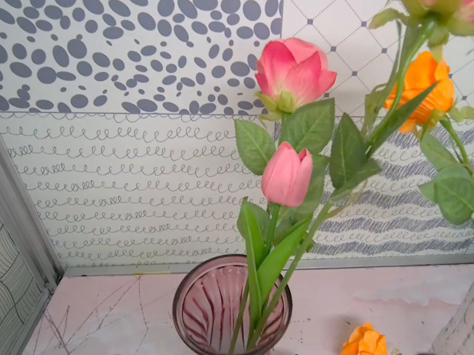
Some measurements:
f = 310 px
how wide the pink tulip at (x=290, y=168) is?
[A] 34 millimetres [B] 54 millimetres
A
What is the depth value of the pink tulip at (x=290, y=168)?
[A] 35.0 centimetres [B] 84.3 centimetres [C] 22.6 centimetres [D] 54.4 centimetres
C
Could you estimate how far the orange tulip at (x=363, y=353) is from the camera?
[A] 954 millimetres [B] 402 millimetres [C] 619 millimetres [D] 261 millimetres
B
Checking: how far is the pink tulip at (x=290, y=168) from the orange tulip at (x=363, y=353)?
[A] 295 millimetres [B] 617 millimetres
A
